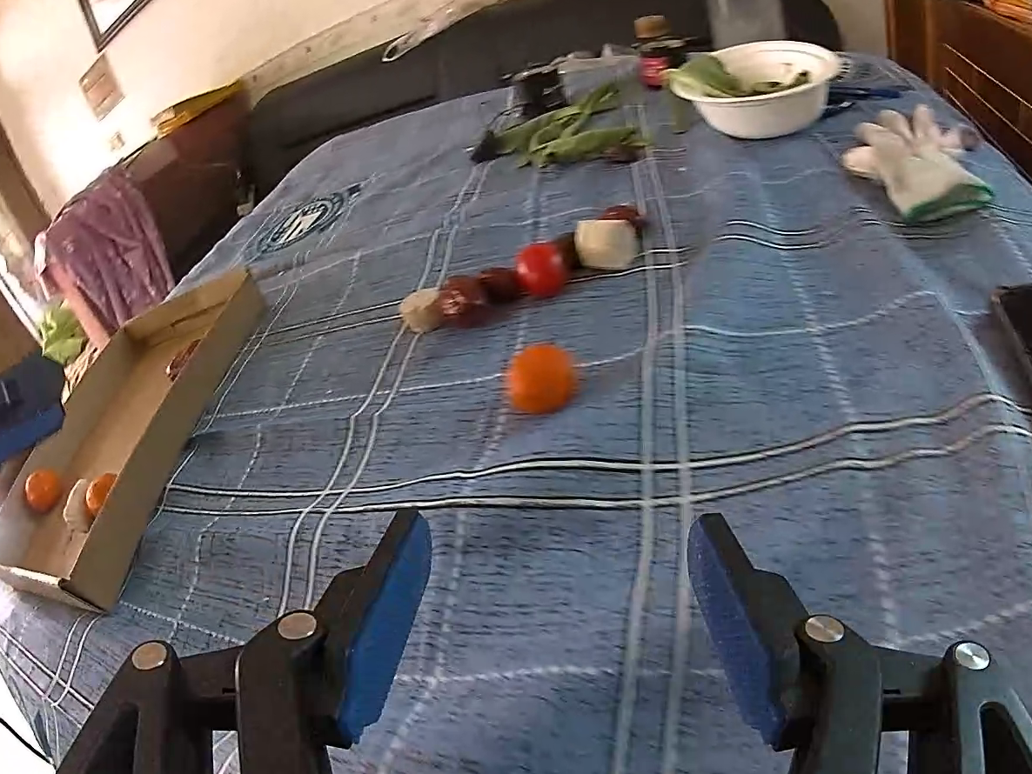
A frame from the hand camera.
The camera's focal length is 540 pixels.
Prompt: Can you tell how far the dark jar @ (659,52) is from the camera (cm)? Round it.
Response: 52 cm.

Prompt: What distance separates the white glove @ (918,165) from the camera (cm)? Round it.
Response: 27 cm.

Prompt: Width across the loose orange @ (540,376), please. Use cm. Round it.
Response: 3 cm.

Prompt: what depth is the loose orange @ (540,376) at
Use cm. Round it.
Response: 23 cm.

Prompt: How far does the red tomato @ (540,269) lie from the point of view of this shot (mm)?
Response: 294 mm.

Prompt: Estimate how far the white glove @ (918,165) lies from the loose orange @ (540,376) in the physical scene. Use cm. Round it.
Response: 29 cm.

